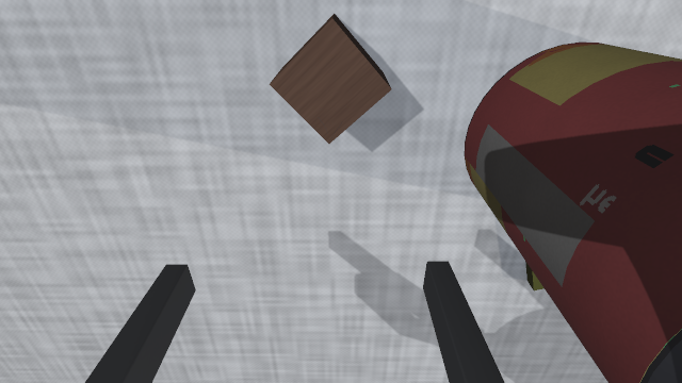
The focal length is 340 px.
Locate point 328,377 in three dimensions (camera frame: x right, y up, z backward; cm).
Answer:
(-0.8, -12.8, -23.7)

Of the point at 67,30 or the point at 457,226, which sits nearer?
the point at 67,30

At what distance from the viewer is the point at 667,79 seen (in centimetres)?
8.1

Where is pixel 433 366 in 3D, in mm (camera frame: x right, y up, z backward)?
(62, -117, -231)

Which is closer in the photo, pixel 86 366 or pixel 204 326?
pixel 204 326

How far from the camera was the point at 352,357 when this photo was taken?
0.23 m

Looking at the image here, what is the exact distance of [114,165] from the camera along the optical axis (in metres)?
0.16

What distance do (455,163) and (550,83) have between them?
0.177ft

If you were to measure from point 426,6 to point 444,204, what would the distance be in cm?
8.6

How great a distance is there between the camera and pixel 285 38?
0.13 m

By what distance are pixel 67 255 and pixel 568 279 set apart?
22.4 cm

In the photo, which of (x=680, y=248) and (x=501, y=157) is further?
(x=501, y=157)

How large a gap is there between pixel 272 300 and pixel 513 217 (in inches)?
5.63

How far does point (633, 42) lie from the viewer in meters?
0.13

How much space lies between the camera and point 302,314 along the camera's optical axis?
0.20m

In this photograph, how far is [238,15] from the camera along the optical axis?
0.12 metres

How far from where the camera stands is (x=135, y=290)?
0.20m

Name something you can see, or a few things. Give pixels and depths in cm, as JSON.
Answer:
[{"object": "can", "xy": [594, 195], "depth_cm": 7.5}, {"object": "cube", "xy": [331, 80], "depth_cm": 11.0}]
